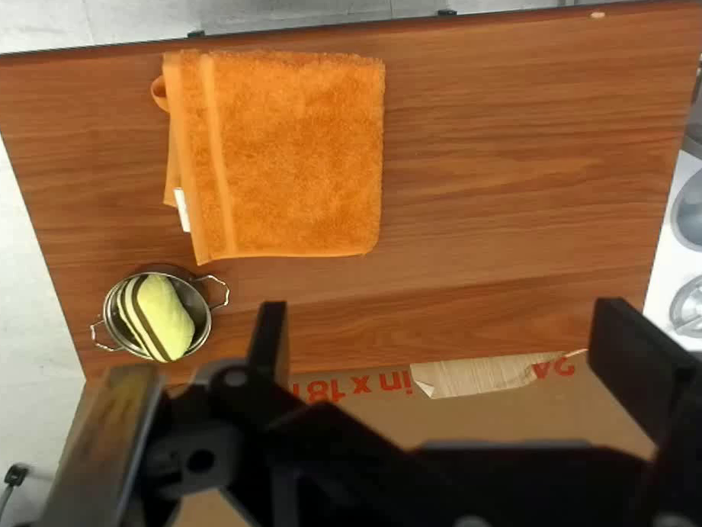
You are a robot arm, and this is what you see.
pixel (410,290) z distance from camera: 0.551 m.
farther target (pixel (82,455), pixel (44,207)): Pixel (44,207).
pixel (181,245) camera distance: 0.511 m.
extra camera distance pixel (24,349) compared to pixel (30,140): 1.021 m.
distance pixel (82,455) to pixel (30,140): 0.453 m.
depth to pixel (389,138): 0.474 m.
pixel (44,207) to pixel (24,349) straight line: 1.194 m.
